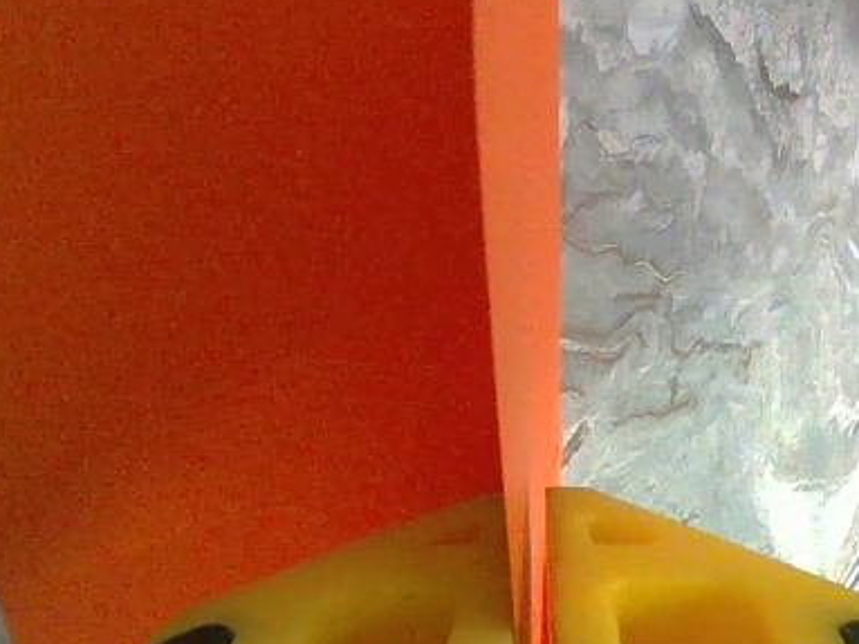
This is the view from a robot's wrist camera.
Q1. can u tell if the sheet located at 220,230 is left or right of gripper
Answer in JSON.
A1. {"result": "left"}

